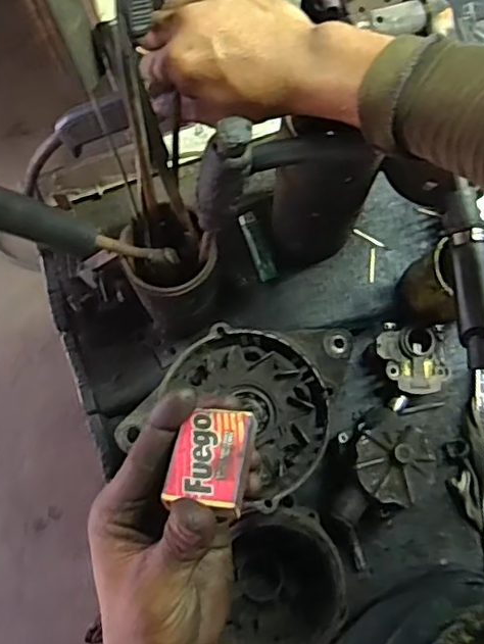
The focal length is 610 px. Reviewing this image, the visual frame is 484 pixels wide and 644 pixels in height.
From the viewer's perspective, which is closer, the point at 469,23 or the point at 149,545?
the point at 149,545

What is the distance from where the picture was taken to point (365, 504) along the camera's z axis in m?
0.590

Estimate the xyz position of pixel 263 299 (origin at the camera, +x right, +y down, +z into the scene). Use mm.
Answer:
(24, -25, 668)

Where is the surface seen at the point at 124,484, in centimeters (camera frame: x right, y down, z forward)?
(-6.3, 8.7, 32.2)

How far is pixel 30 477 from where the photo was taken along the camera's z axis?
154.0 centimetres

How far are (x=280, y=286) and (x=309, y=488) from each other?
0.714 feet

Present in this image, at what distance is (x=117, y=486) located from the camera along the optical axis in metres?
0.322

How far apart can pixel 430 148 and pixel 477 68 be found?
4.6cm

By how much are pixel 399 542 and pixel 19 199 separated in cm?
48.9

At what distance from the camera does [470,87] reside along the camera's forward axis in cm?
30.4

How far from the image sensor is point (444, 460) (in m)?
0.640

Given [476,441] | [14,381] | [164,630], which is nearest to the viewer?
[164,630]

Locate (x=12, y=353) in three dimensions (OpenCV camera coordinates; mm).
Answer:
(-608, 84, 1593)

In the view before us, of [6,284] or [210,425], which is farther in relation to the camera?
[6,284]

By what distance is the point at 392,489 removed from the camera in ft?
1.912

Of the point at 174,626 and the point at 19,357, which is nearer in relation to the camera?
the point at 174,626

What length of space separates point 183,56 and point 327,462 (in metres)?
0.425

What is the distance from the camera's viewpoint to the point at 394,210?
0.686 m

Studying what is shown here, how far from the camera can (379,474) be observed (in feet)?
1.923

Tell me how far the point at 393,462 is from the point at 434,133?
1.163ft

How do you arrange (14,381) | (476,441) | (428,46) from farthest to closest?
(14,381)
(476,441)
(428,46)

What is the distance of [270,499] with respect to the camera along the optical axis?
18.81 inches

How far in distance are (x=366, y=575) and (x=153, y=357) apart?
1.033ft
